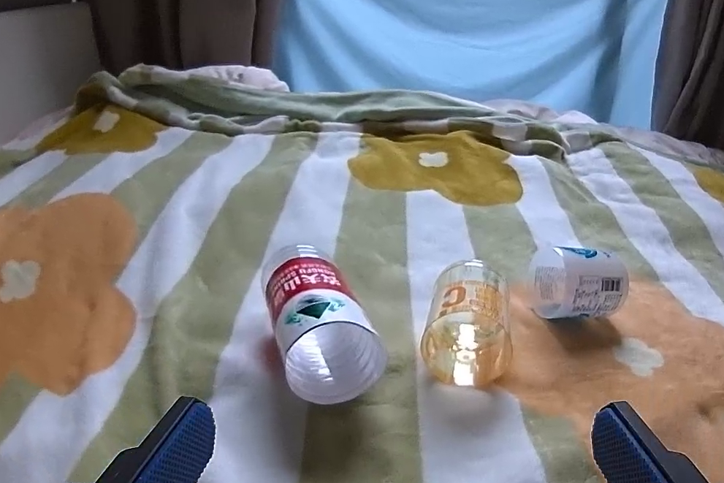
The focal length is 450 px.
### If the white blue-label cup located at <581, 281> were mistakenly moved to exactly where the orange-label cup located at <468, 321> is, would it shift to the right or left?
left

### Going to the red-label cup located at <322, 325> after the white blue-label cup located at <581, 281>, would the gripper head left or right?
left

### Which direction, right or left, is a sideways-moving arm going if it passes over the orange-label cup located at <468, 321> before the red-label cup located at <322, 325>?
left

